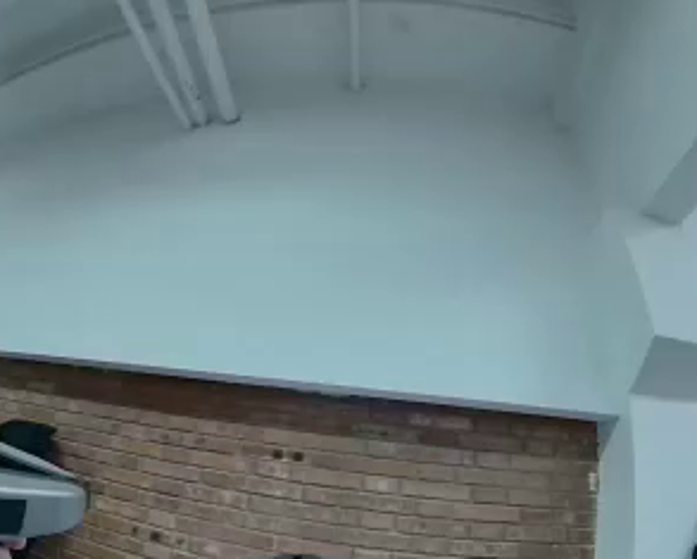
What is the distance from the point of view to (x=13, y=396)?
114.9 centimetres

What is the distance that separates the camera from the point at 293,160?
1.615 meters

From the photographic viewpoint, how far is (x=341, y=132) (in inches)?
67.85

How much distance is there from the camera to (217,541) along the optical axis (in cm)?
88.5

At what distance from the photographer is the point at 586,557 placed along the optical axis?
0.851 meters

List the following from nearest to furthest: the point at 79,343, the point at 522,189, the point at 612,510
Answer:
the point at 612,510 < the point at 79,343 < the point at 522,189

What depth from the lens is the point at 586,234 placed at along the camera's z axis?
1.405 meters

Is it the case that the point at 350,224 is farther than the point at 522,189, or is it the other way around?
the point at 522,189

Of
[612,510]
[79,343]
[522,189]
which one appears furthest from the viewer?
[522,189]

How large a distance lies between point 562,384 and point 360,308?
0.711m

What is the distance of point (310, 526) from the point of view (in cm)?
92.5

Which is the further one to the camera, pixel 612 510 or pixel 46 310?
pixel 46 310

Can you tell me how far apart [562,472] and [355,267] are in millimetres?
1010

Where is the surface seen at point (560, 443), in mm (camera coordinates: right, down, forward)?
(751, 523, 1072)

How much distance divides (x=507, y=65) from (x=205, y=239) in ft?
5.728

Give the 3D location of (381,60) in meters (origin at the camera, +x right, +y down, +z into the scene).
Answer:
(0.187, -1.154, 1.859)

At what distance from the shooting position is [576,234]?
140.2cm

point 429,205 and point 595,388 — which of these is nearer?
point 595,388

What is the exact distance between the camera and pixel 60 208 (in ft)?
5.132

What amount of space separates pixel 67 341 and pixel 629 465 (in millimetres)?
2034

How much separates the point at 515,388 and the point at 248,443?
2.916 ft

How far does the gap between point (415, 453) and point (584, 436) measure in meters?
0.628

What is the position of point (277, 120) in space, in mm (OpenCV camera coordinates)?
(-340, -811, 1798)
